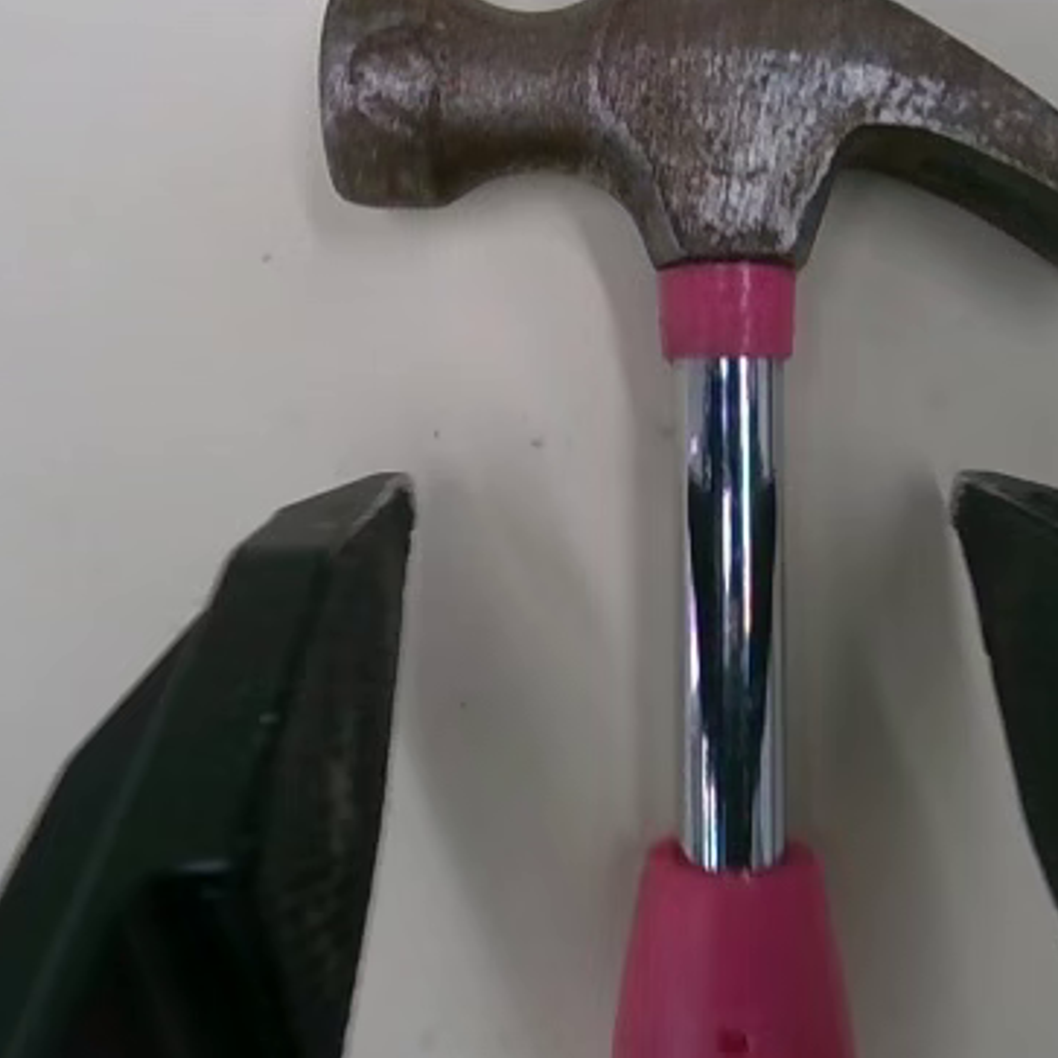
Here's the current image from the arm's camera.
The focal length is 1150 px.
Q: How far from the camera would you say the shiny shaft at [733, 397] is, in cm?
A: roughly 10.4 cm
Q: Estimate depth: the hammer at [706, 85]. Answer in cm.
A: roughly 10.0 cm
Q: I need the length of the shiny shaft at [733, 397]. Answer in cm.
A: roughly 4.6 cm
